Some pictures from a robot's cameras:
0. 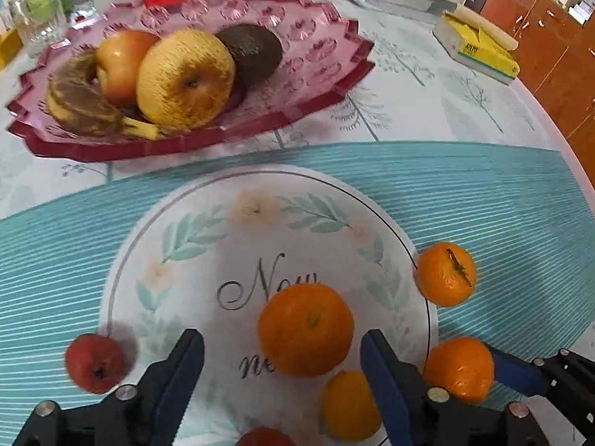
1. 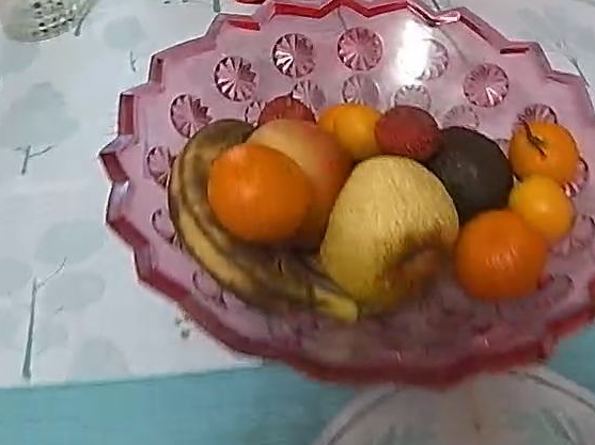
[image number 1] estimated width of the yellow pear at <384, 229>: 6.9 centimetres
